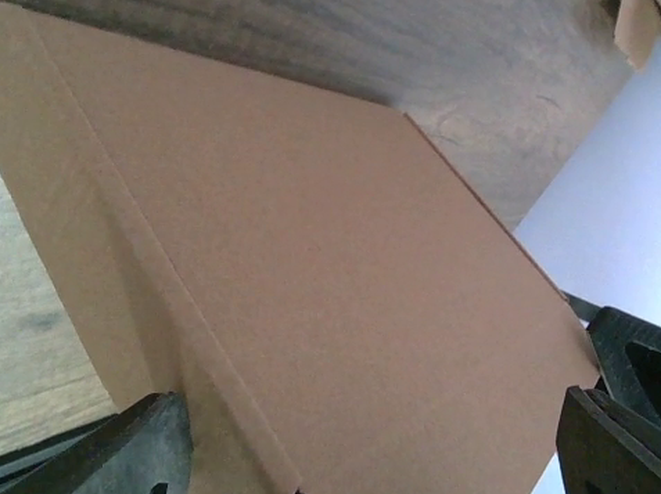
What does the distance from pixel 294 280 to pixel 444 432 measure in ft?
0.163

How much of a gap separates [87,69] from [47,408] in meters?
0.191

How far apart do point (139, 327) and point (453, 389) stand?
79mm

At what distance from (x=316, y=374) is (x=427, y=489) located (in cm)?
3.2

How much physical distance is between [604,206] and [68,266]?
2.257 feet

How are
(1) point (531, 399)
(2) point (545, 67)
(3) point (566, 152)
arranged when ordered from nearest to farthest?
(1) point (531, 399) < (2) point (545, 67) < (3) point (566, 152)

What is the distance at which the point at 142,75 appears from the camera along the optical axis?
147 millimetres

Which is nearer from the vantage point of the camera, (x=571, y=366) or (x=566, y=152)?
(x=571, y=366)

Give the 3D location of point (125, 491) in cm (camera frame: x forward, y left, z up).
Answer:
(7.5, 2.7, -3.2)

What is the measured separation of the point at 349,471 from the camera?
101 millimetres

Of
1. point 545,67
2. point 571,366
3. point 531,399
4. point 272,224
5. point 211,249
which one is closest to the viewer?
point 211,249

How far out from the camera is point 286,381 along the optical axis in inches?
4.19

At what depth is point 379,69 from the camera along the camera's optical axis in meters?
0.260

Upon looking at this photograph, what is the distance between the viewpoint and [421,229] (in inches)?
7.76

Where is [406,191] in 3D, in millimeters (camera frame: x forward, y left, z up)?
(213, -30, 22)

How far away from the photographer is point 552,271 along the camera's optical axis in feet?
2.376

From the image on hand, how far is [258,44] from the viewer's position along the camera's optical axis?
0.200 meters

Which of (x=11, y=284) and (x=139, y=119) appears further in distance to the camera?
(x=11, y=284)

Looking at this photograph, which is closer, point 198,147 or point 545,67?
point 198,147

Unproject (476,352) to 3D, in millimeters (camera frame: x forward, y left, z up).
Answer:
(160, -43, -31)

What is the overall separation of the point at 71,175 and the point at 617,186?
2.261 ft

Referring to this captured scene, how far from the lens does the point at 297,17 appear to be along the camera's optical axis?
203 millimetres

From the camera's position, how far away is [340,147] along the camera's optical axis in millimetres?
201
